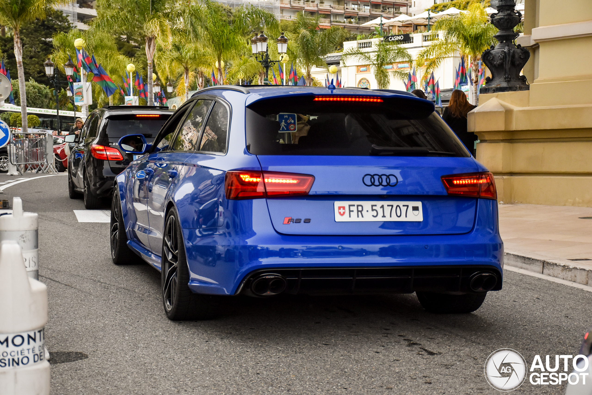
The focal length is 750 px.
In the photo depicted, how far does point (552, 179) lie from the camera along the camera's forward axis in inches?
494

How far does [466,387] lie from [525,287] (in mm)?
2957

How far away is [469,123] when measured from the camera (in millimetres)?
13578

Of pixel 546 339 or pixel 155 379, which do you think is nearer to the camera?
pixel 155 379

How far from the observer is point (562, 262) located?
698 centimetres

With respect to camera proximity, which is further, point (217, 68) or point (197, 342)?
point (217, 68)

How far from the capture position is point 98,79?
44781mm

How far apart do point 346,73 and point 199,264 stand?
74382 mm

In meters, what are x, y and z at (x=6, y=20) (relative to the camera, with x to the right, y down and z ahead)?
(-13.98, -8.57, 36.34)

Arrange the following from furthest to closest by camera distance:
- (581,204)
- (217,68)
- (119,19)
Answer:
(217,68)
(119,19)
(581,204)

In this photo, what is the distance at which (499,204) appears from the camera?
13070 millimetres

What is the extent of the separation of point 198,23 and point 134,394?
3881 cm

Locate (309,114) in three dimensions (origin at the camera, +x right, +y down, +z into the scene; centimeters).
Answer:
(8, -50, 452)

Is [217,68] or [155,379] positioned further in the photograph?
[217,68]

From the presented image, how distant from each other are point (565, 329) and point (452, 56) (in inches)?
2308

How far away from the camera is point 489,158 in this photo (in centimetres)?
1331

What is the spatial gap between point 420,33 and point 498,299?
76334 millimetres

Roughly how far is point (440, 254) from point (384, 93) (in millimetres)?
1147

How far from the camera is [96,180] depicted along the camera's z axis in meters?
12.2

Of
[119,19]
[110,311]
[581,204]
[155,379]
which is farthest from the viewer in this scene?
[119,19]

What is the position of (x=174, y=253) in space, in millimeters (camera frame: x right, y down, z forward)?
(-797, 366, 4918)

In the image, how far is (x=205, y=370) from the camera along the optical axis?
390 centimetres

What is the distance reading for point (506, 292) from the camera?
6.14 metres
